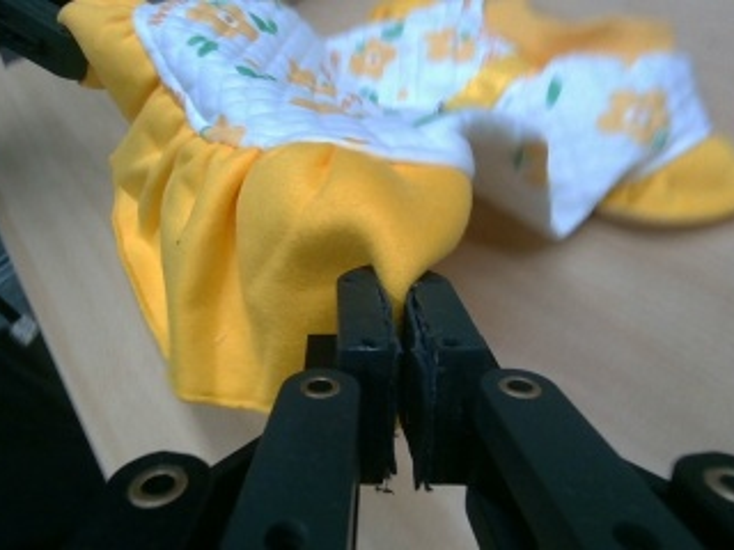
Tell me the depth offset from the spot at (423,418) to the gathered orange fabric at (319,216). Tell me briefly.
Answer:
0.8 inches more distance.
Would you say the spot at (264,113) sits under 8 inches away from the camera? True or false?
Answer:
true
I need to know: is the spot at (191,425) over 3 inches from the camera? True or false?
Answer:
true
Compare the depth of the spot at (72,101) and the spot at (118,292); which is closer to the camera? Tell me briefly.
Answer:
The spot at (118,292), it seems.
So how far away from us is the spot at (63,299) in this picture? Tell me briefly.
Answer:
It's about 9.4 inches away.
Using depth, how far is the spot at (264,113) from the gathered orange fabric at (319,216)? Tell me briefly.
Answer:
I get 2.9 inches.
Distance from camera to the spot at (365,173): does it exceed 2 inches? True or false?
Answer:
true
